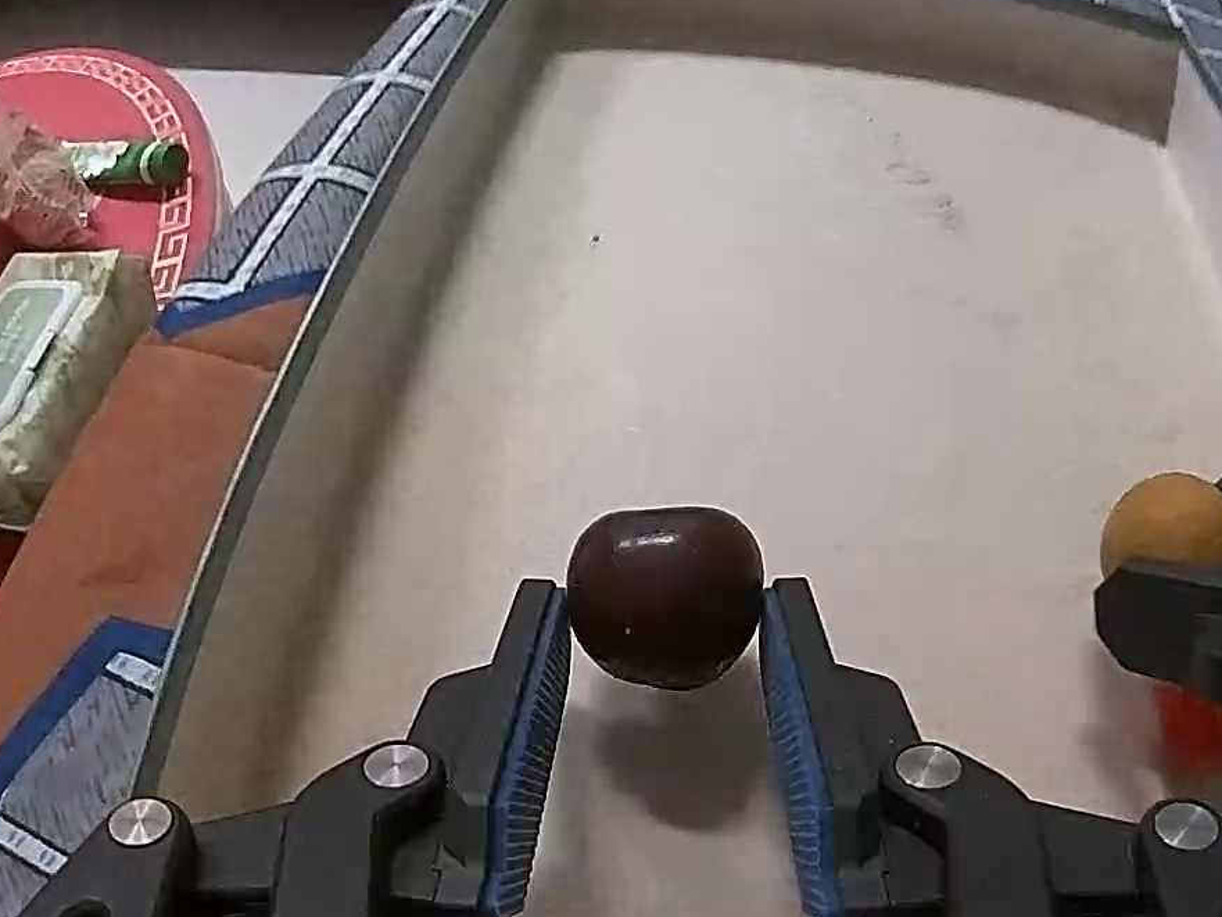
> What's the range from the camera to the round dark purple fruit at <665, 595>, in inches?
4.4 in
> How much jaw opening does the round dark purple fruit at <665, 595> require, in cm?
2.8 cm
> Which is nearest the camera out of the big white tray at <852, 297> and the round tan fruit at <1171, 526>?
the round tan fruit
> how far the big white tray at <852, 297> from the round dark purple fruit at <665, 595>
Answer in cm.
10.0 cm
